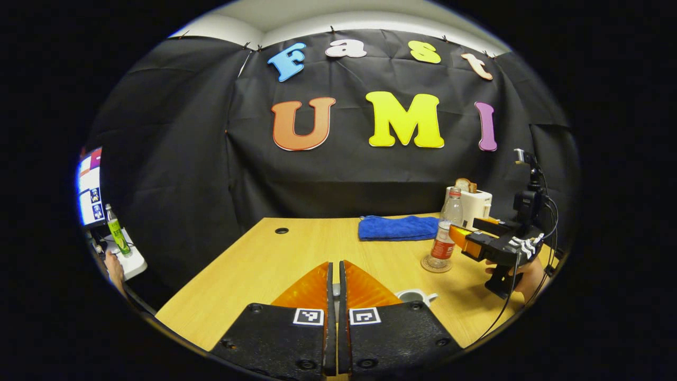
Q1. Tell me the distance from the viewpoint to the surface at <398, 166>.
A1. It's about 64.8 cm away.

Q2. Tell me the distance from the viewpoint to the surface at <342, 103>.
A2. It's about 65.1 cm away.

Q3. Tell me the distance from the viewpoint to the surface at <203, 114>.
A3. It's about 52.0 cm away.

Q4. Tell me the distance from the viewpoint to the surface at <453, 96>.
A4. It's about 54.3 cm away.

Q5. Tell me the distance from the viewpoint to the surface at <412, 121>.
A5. It's about 61.1 cm away.

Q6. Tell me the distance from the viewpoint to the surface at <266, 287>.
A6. It's about 27.6 cm away.

